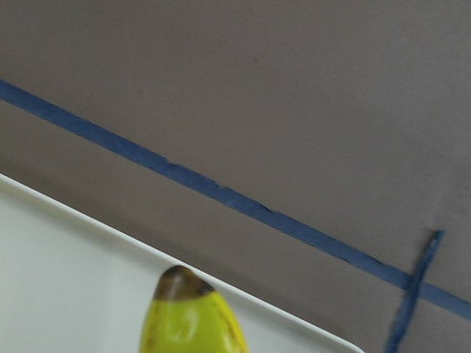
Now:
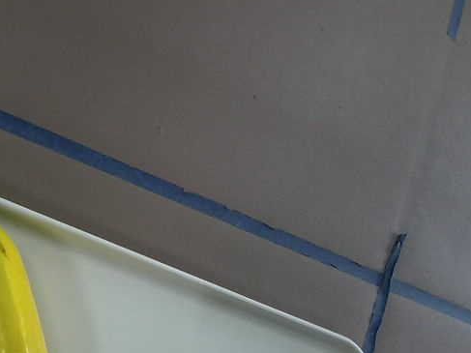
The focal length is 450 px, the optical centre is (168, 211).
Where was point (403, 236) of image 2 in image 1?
[440, 233]
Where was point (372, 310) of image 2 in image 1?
[395, 317]
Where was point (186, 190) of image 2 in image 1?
[170, 160]
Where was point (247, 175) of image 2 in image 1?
[244, 148]
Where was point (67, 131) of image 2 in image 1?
[42, 91]
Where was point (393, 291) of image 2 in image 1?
[423, 297]
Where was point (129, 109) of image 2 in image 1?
[111, 71]
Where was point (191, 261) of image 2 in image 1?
[170, 240]
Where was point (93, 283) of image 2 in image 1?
[58, 254]
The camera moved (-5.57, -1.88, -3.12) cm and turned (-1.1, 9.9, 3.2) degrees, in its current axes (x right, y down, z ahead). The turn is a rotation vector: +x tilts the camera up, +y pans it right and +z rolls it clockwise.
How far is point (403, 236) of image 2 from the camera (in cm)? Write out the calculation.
In image 1: (440, 233)
Lens distortion: small
With the camera's turn undone = (440, 233) rotated by (1.1, -9.9, -3.2) degrees = (343, 211)
Shift in x = 343 - 403 = -60 px
Pixels from centre = 343 - 168 = 175 px
Depth = (focal length × move right - pixels from centre × move ahead) / shift = (450 × (-5.57) - 175 × (-3.12)) / (-60) = (-2506.5 - (-546)) / (-60) = -1960.5 / (-60) = 32.7 cm
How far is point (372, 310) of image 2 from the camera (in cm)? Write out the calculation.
In image 1: (395, 317)
Lens distortion: small
With the camera's turn undone = (395, 317) rotated by (1.1, -9.9, -3.2) degrees = (309, 291)
Shift in x = 309 - 372 = -63 px
Pixels from centre = 309 - 168 = 141 px
Depth = (focal length × move right - pixels from centre × move ahead) / shift = (450 × (-5.57) - 141 × (-3.12)) / (-63) = (-2506.5 - (-439.92)) / (-63) = -2066.58 / (-63) = 32.8 cm
